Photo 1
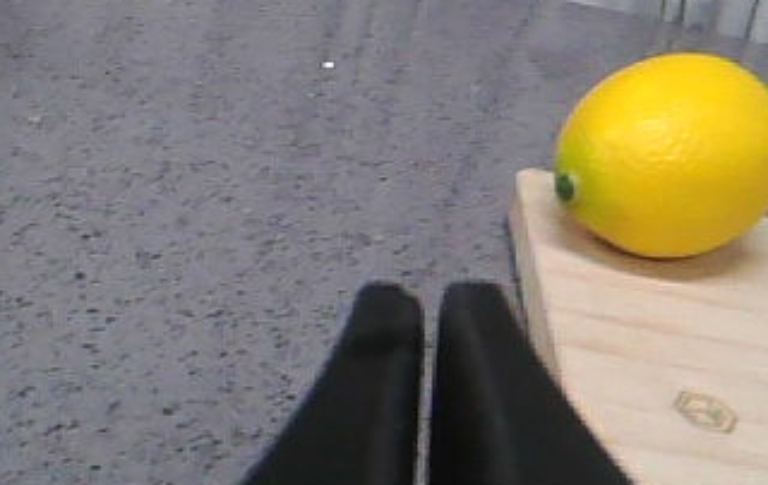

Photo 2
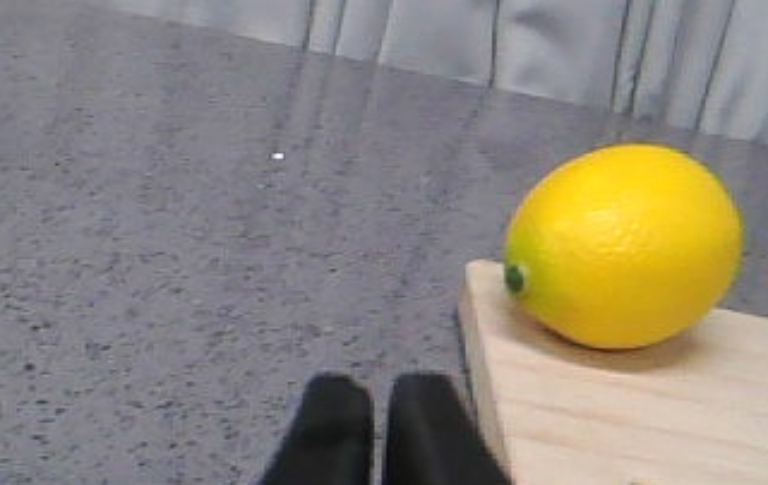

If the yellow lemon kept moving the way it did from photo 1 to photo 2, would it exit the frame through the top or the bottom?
the bottom

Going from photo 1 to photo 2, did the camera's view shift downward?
no

